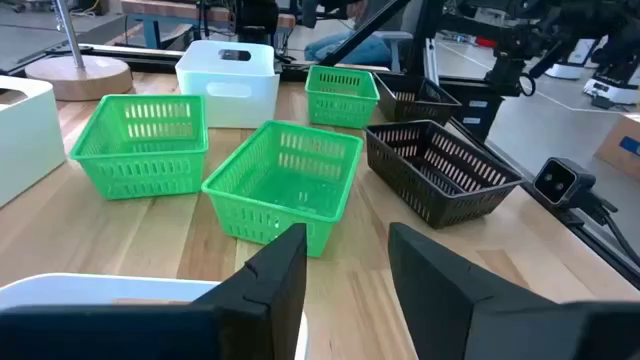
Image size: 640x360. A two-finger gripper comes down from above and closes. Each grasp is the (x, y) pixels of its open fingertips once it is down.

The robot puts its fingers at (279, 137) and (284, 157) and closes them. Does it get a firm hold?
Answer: Yes

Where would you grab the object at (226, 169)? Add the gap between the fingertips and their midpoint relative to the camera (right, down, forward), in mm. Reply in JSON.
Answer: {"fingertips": [[334, 195], [359, 199]], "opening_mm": 25, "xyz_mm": [24, 15, 318]}

